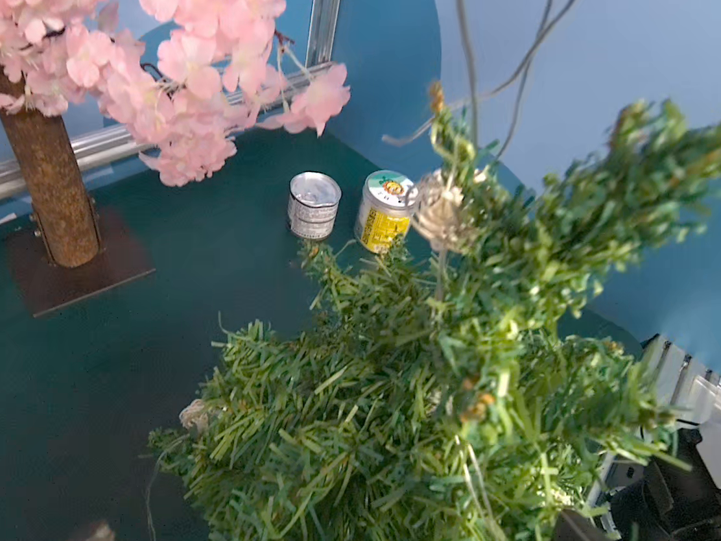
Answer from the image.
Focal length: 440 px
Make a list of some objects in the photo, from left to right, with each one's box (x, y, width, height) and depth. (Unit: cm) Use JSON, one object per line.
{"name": "silver tin can", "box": [287, 172, 54, 68], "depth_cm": 60.9}
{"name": "yellow tin can", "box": [355, 170, 59, 84], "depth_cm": 62.0}

